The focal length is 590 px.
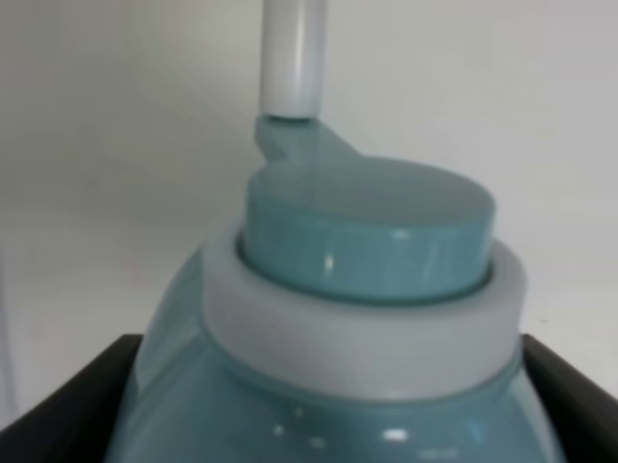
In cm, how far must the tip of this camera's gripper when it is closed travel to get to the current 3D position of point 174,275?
13.4

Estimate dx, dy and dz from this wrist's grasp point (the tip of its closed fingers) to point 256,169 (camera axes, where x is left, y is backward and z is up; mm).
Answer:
(25, -116, 55)

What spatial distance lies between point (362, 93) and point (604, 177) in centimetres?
10.2

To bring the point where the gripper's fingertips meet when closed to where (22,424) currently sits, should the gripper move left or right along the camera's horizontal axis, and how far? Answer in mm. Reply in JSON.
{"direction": "left", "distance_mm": 44}

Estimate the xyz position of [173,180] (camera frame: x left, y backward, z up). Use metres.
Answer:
(0.055, -0.237, 0.021)

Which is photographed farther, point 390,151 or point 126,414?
point 390,151

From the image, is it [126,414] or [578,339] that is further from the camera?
[578,339]

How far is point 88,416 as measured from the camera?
0.10 metres

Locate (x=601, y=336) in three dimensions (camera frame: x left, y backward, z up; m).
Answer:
(-0.118, -0.241, -0.042)

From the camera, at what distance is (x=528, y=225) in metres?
0.24

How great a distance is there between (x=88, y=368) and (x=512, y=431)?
82 millimetres

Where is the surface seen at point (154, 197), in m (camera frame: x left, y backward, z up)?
(0.063, -0.238, 0.014)

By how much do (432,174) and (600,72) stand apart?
0.08m

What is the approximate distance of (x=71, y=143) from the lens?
0.24m

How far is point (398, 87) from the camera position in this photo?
0.766ft

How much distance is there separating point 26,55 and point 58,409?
0.620ft

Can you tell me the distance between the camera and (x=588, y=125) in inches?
9.23

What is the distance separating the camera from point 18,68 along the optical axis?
0.768 ft

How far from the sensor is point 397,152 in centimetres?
23.6

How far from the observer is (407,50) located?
232mm

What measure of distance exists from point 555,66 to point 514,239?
0.07 m

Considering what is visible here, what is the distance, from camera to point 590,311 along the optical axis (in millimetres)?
240

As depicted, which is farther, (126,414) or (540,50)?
(540,50)

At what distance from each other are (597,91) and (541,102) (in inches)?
0.87

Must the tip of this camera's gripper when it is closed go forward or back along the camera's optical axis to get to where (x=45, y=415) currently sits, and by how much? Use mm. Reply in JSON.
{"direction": "back", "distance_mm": 33}
